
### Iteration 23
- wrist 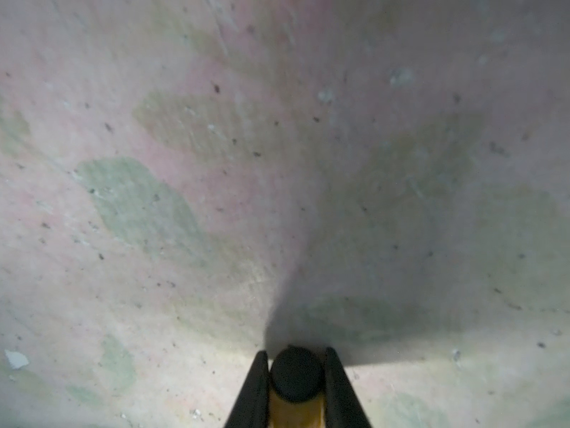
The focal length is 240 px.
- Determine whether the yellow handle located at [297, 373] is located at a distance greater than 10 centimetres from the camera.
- no
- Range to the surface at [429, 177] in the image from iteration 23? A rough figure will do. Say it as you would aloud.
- seven centimetres

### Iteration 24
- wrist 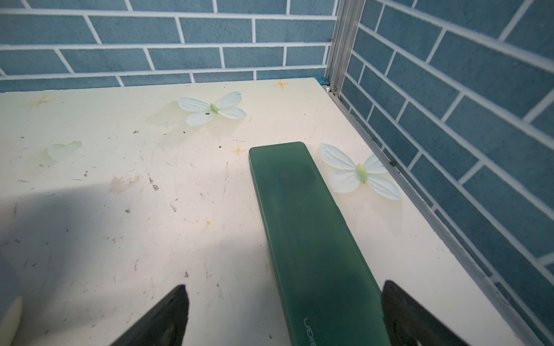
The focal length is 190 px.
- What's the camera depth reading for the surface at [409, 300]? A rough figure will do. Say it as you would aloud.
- eight centimetres
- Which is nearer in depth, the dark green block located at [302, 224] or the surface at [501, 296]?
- the dark green block located at [302, 224]
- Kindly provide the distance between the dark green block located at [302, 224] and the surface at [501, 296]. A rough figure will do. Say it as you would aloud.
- twenty-four centimetres
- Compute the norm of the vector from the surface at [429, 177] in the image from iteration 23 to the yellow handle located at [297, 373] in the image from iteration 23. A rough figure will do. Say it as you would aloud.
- seven centimetres
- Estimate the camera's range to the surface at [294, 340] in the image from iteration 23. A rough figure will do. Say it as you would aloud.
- nine centimetres
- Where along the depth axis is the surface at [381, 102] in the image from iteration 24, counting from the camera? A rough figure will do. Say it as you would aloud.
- thirty-four centimetres
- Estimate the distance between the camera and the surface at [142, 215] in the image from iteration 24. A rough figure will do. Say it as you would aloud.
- nineteen centimetres
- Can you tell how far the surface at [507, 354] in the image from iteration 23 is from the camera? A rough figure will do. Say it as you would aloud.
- eight centimetres
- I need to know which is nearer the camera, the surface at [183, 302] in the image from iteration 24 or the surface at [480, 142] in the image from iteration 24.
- the surface at [183, 302] in the image from iteration 24
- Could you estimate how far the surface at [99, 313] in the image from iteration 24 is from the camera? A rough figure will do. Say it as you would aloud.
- fourteen centimetres
